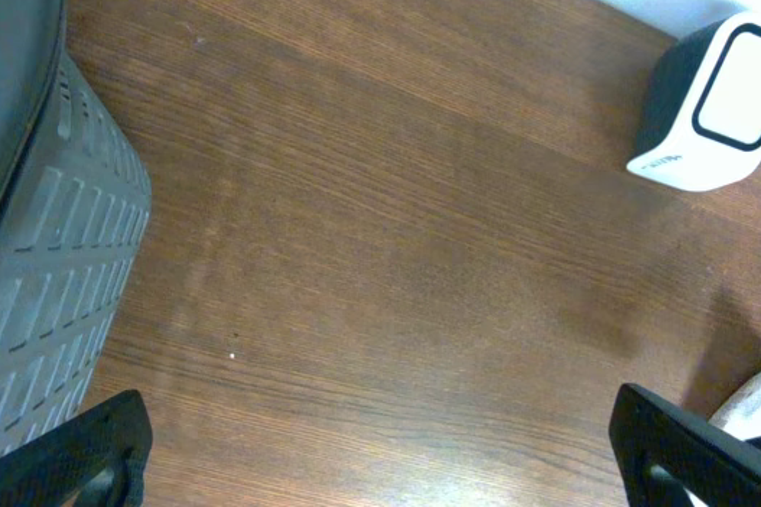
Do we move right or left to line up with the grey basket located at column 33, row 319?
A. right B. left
B.
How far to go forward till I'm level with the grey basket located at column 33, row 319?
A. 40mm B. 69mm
B.
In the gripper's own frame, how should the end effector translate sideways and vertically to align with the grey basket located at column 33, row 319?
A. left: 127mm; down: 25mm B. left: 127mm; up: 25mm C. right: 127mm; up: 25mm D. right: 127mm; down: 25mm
A.
